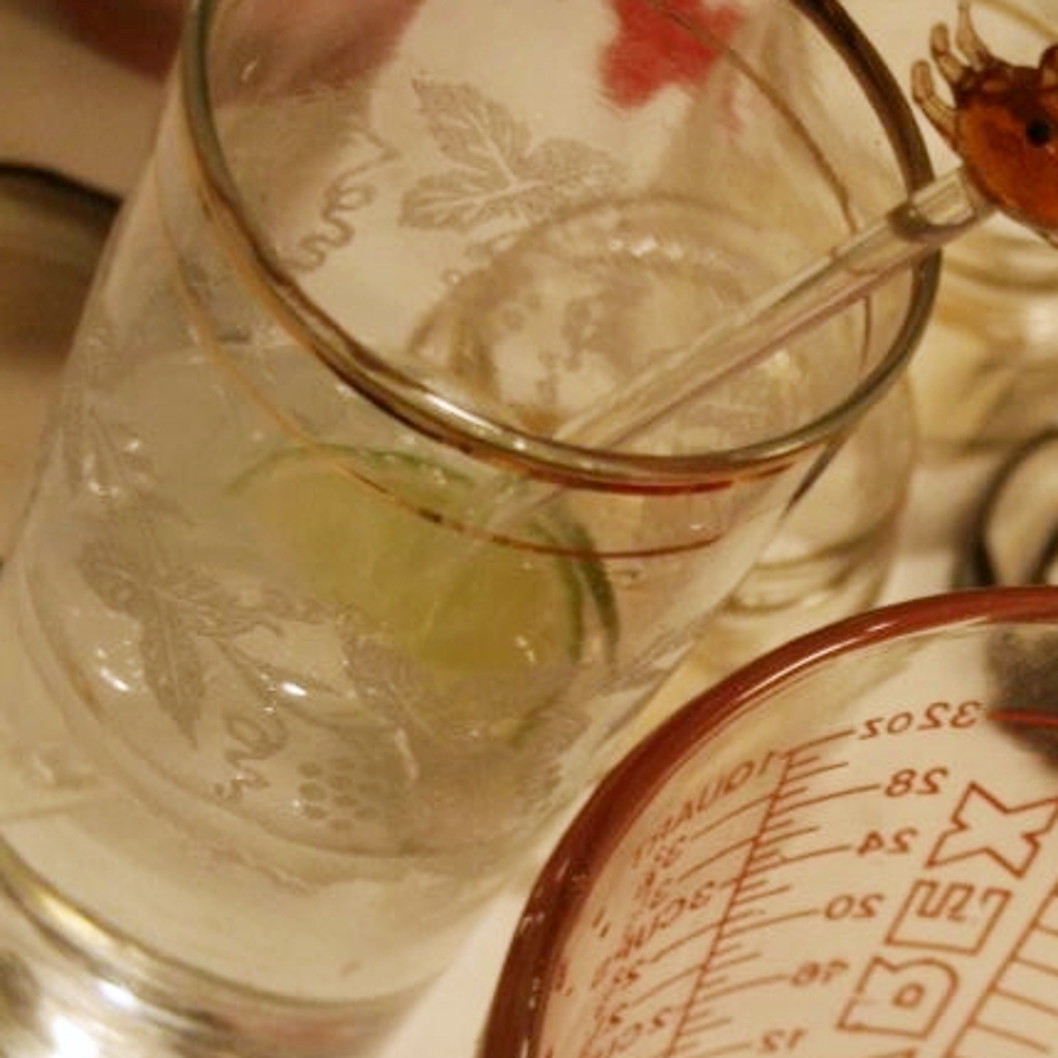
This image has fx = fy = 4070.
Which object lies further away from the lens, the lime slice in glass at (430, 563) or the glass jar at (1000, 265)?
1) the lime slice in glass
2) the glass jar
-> 2
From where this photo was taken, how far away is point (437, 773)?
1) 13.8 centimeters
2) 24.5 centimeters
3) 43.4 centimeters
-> 3
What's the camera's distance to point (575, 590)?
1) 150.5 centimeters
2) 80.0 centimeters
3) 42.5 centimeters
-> 3
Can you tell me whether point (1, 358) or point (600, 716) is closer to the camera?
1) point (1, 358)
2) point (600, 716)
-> 2
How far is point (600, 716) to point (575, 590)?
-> 1.9 centimeters
